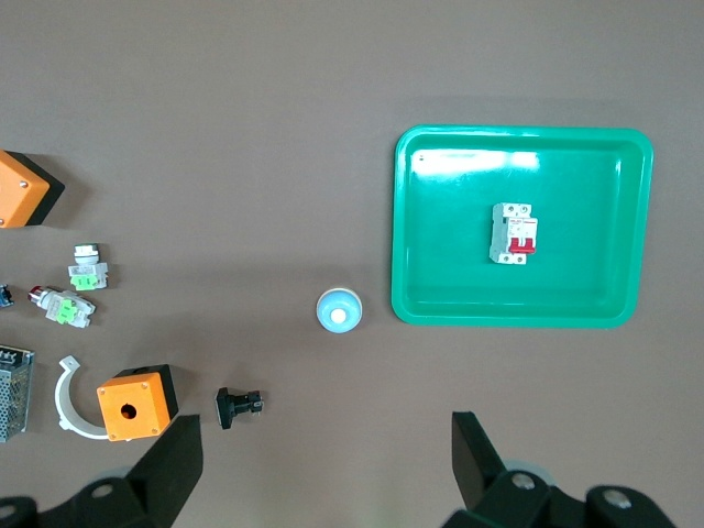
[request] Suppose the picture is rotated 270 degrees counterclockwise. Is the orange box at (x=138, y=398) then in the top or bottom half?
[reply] top
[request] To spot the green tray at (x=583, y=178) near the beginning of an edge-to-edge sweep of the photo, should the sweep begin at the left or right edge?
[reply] right
